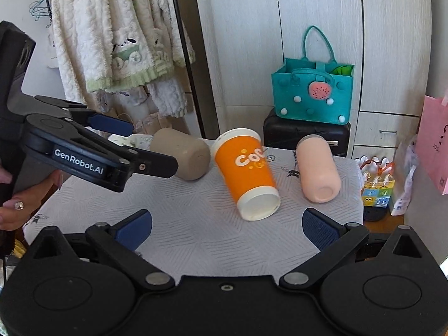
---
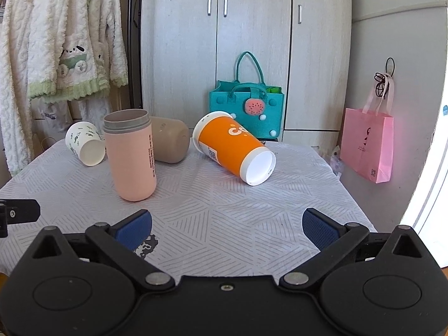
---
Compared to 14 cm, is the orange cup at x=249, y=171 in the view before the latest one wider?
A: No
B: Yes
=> A
